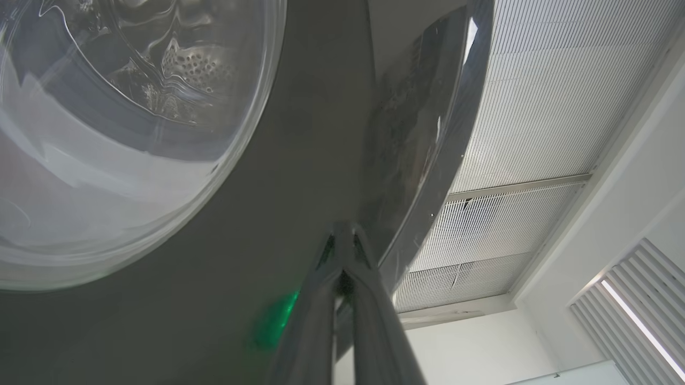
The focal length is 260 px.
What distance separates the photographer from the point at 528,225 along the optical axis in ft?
7.33

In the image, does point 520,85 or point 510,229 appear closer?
point 520,85

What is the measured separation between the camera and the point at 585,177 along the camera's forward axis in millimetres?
1913

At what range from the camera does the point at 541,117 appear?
5.135 feet

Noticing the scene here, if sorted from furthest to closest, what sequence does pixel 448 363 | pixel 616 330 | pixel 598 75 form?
pixel 448 363 > pixel 616 330 > pixel 598 75

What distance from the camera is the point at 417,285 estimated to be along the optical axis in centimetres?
271.1

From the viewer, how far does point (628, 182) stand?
167.2 centimetres

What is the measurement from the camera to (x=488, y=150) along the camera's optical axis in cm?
170.4

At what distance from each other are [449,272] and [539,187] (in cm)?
112.8

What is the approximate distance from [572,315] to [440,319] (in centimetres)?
120.7

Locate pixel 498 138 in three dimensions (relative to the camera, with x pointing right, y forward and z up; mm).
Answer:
(984, 1649, 441)

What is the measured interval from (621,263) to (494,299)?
4.469 feet

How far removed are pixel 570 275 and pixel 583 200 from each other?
2.231ft

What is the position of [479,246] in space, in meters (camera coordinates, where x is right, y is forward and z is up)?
(1.235, 2.372, -0.368)

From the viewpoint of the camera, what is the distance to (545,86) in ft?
4.72

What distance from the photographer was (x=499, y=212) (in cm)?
209.5

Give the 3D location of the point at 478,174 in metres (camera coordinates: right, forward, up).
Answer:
(0.944, 1.827, 0.231)

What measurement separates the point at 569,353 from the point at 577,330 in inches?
11.11

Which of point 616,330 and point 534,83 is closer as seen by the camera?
point 534,83

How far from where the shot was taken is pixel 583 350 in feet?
6.99

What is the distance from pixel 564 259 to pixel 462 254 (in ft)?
2.82

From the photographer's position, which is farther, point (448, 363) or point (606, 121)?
point (448, 363)

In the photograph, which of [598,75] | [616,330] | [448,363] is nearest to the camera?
[598,75]
